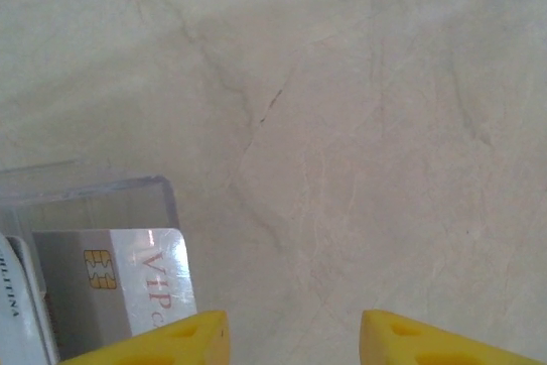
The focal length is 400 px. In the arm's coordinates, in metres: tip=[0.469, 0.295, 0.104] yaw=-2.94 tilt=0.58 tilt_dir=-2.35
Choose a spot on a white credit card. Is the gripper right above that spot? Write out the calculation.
White credit card: at (9, 348)
Where the gripper would land: (198, 241)
Gap right in the picture ≈ -0.062 m
Gap up in the picture ≈ -0.007 m
Picture right, in the arm's axes = (cos(yaw), sin(yaw)) = (cos(-2.94), sin(-2.94)) = (-0.980, -0.200)
Picture up, in the arm's axes = (-sin(yaw), cos(yaw)) = (0.200, -0.980)
Move = gap right * picture right + gap up * picture up = -0.062 * (-0.980, -0.200) + (-0.007) * (0.200, -0.980) = (0.059, 0.019) m
New position = tip + move = (0.469, 0.295) + (0.059, 0.019) = (0.528, 0.314) m
Length of the move = sqrt(0.059^2 + 0.019^2) = 0.062 m
Lined up (within 0.02 m)? 0.062 >= 0.02, so no
